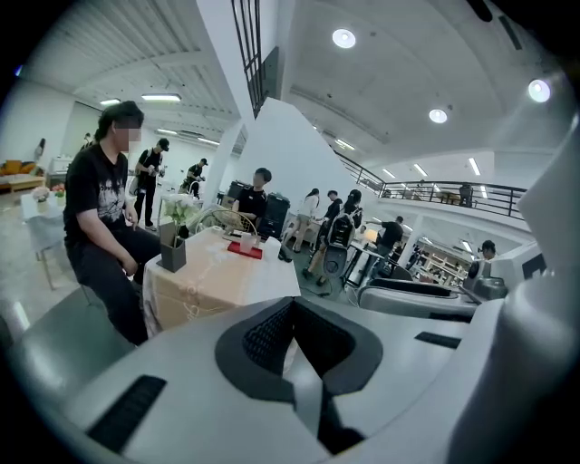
> Order the point at (370,209) and the point at (267,142) by distance to the camera: which is closest?
point at (267,142)
> Which one is deeper in the image, the point at (258,114) or the point at (366,235)?
point at (258,114)
> I need the actual distance from the point at (174,170) to the point at (370,209), not the on-screen one. Give it in metres. Number only.
7.71
> Camera distance of the point at (350,110)? Give it in metres. Number only.
3.84
> How far does the point at (174,170) lie from the point of view of this shot? Give it in metres. Number only.
3.88
